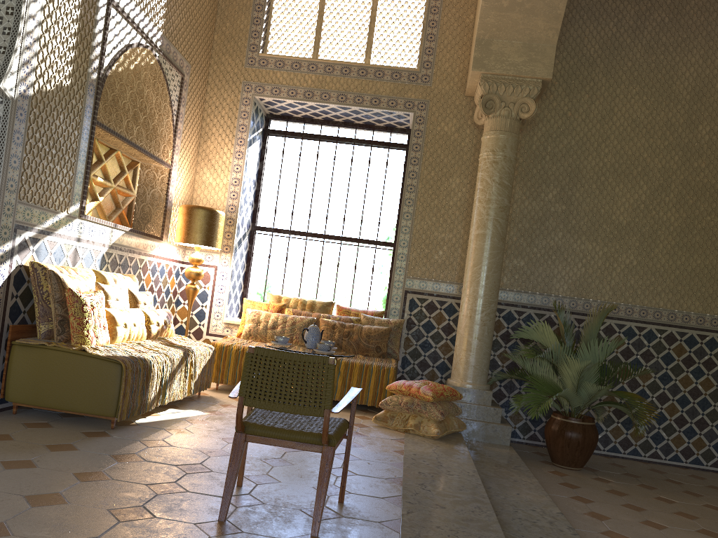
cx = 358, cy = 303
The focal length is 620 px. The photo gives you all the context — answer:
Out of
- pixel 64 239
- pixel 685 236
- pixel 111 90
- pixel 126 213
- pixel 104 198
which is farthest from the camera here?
pixel 685 236

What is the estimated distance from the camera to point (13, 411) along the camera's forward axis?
21.0 ft

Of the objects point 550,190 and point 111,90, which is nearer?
point 111,90

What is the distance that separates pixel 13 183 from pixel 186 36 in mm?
4801

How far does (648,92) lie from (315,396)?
896 centimetres

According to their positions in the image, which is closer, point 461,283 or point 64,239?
point 64,239

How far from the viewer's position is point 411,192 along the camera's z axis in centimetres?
1060

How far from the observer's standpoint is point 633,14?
1034cm

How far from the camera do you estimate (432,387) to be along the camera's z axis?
8290 millimetres

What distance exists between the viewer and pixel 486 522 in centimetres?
494

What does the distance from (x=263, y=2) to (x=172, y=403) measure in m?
7.20

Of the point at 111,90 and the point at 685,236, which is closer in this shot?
the point at 111,90

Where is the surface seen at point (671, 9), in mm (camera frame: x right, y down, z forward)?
(5180, -4883, 10295)

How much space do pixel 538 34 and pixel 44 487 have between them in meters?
8.75

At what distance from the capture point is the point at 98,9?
23.7 ft

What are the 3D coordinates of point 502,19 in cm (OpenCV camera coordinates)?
(213, -422, 923)

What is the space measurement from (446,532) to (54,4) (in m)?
6.37

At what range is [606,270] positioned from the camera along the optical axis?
10.3m

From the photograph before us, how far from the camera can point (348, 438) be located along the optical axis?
4934 millimetres

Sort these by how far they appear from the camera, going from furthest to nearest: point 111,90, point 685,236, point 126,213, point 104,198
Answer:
point 685,236 > point 126,213 > point 104,198 > point 111,90

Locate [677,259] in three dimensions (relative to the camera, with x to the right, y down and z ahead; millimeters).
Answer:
(5248, -727, 10225)

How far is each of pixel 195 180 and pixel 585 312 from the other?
23.2ft

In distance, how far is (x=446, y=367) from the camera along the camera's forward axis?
1052 cm
